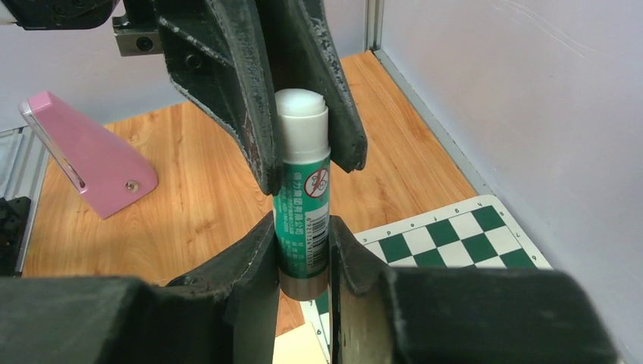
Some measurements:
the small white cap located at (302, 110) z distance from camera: 86 millimeters
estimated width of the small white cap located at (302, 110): 13 millimeters
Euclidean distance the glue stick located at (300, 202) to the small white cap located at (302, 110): 30 millimeters
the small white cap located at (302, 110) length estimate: 20 millimeters
